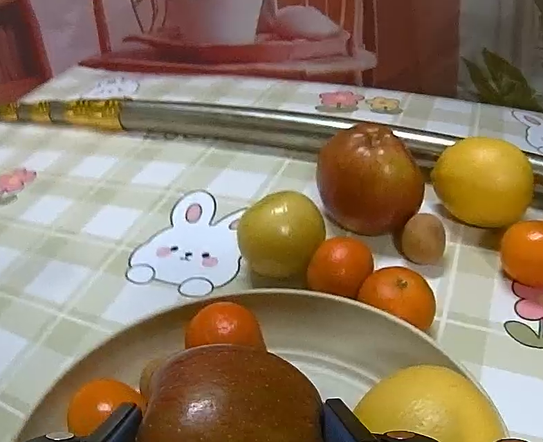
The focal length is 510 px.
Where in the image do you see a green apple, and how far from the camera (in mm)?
[280,234], 257 mm

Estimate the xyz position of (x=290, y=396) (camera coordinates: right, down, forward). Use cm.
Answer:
(0.5, 4.0, 11.4)

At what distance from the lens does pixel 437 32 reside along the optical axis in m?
0.61

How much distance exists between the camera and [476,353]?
227 mm

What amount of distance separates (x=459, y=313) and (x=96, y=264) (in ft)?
0.70

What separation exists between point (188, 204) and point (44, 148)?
0.20m

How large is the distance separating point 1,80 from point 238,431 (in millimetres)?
937

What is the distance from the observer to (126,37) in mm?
745

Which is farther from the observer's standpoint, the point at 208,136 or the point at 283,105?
the point at 283,105

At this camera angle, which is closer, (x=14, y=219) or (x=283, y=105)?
(x=14, y=219)

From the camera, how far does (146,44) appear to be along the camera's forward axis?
0.74 m

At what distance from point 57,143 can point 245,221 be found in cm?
27.3

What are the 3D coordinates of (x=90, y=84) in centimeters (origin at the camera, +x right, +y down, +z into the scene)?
(-21.4, -16.9, 58.4)

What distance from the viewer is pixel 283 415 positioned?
4.28 inches

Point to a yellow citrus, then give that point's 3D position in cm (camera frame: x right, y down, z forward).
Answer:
(434, 409), at (5.1, 5.7, 14.7)

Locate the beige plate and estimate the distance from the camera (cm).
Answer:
(324, 340), 22.6 cm

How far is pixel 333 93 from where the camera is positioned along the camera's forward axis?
1.583 feet

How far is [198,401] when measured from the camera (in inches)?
4.16

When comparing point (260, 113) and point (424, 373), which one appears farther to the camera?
point (260, 113)

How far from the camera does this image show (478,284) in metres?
0.26
